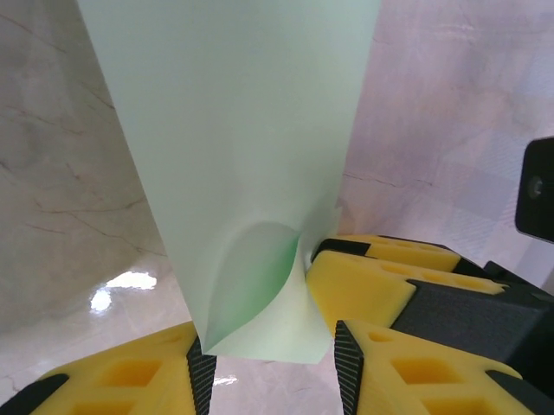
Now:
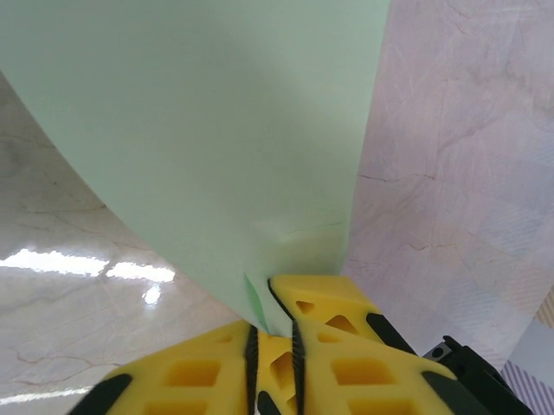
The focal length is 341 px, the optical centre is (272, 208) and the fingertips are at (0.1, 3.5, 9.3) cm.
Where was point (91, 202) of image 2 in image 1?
[116, 201]
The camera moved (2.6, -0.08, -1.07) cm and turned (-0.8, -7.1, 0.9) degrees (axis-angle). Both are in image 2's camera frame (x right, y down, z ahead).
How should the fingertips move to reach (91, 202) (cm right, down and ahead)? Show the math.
In image 1: (116, 201)
Lens distortion: small
Without the rotation = (116, 201) rotated by (0.8, 7.1, -0.9) degrees = (164, 199)
Shift in x = 164 - 91 = 73 px
Pixels from centre = 164 - 272 = -108 px
Depth = (focal length * move right - pixels from centre * move ahead) / shift = (341 * 2.6 - (-108) * (-1.07)) / 73 = (886.6 - 115.56) / 73 = 771.04 / 73 = 10.6 cm
Right of the camera = (x - centre x) * depth / focal length = (91 - 272) * 10.6 / 341 = -5.6 cm
Down from the camera = (y - centre y) * depth / focal length = (202 - 208) * 10.6 / 341 = -0.2 cm
Offset = (right, down, depth) - fingertips = (-5.6, -0.2, 10.6) - (0.1, 3.5, 9.3) = (-5.7, -3.7, 1.3) cm
Between the fingers? no
